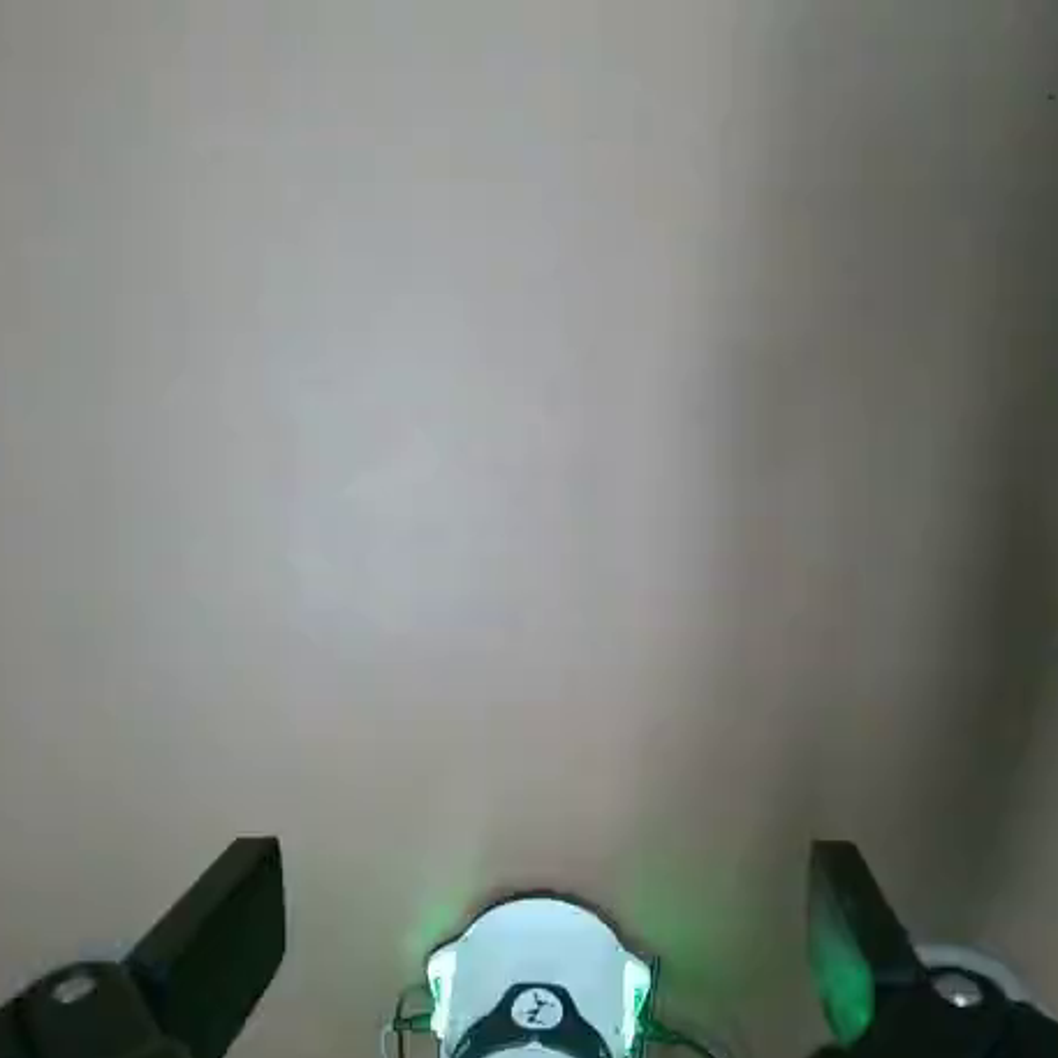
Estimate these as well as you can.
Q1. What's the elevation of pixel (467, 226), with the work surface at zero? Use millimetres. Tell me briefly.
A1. It's 0 millimeters up.

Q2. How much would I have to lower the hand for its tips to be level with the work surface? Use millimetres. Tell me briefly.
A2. The tips are 505 millimeters up.

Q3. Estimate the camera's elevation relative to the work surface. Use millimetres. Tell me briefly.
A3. It's 640 millimeters up.

